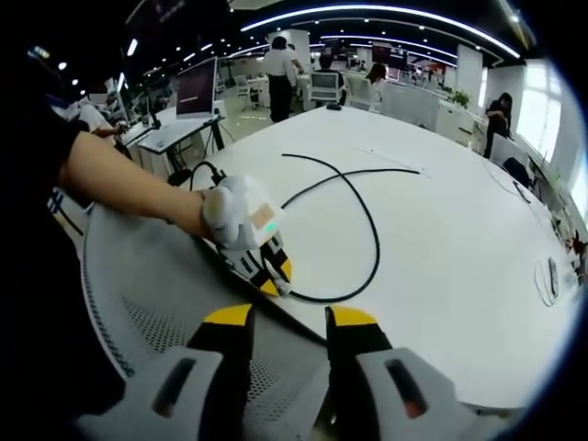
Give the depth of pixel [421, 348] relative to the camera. Estimated at 20.6 cm.
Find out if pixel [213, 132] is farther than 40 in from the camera Nope.
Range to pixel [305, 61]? About 399.7 cm.
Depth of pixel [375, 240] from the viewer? Around 35.9 cm.
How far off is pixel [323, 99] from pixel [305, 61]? Best guess: 317.3 cm.
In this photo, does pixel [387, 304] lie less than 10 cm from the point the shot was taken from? Nope.
